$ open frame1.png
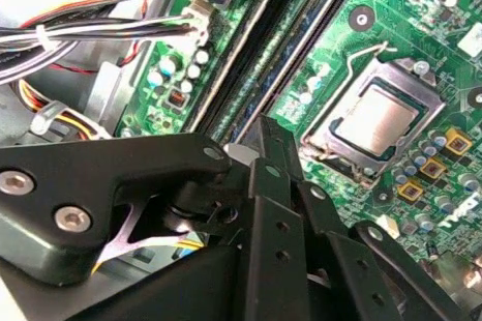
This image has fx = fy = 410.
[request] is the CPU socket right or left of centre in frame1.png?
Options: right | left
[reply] right
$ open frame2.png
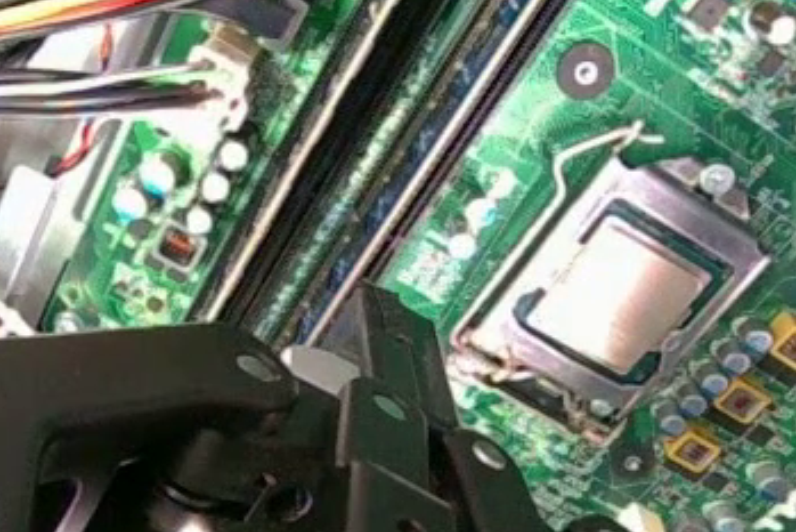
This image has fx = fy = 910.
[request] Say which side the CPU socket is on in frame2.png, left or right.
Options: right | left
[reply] right
